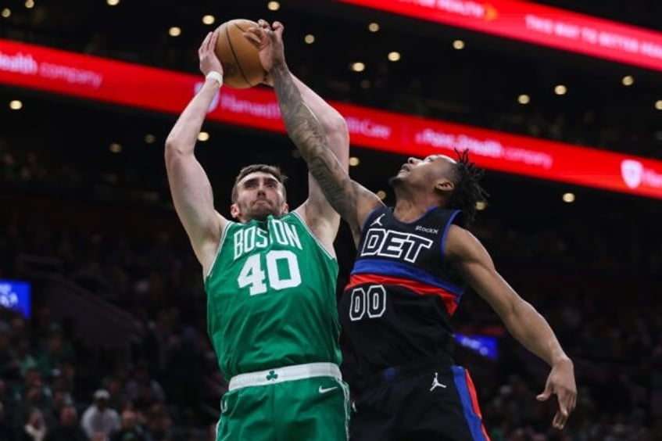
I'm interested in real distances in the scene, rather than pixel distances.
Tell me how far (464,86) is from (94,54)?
40.0 feet

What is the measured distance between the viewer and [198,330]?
62.7ft

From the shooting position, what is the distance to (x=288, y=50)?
29111 millimetres

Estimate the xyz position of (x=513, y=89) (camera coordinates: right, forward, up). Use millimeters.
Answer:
(4376, 31875, 3132)

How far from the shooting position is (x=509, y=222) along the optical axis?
33124 mm

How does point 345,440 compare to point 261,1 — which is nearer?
point 345,440

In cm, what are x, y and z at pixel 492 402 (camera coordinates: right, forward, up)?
(231, 1911, -261)

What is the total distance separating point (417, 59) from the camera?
3034 cm

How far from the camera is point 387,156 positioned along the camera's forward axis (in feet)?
80.2

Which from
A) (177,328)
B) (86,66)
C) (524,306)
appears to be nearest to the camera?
(524,306)

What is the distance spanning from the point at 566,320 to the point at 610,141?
4.74 meters

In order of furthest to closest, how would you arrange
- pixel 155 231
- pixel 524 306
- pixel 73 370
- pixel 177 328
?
pixel 155 231, pixel 177 328, pixel 73 370, pixel 524 306

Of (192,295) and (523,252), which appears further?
(523,252)

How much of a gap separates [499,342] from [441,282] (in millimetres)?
18082

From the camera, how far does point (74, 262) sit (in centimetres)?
2047

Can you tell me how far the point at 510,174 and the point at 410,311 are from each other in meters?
20.0

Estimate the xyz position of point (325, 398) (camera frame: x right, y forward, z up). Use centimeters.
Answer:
(-3, 611, -82)

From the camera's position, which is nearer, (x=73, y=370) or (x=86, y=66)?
(x=73, y=370)

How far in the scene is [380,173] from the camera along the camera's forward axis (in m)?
29.2

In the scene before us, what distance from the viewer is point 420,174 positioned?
6191 mm

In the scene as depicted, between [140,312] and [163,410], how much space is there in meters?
4.03

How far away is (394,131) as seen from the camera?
24266mm

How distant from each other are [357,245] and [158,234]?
17620 mm
